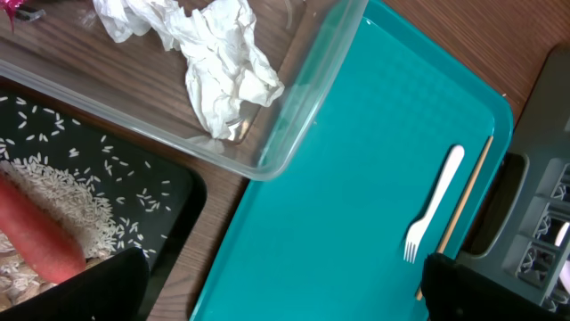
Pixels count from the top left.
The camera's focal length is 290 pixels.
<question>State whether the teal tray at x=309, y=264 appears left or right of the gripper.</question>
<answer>right</answer>
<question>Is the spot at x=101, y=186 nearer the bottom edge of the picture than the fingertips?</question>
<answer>no</answer>
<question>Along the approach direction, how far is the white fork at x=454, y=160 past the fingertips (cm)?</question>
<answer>25.8 centimeters</answer>
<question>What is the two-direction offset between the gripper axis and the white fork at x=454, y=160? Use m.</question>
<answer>0.214 meters to the right / 0.087 meters down</answer>
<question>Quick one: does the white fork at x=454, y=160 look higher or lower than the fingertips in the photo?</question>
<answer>higher</answer>
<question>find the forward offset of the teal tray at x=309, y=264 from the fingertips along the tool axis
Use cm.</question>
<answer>17.5 centimeters</answer>
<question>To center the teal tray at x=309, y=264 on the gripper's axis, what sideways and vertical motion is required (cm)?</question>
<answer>2.7 centimeters to the right / 17.9 centimeters down</answer>
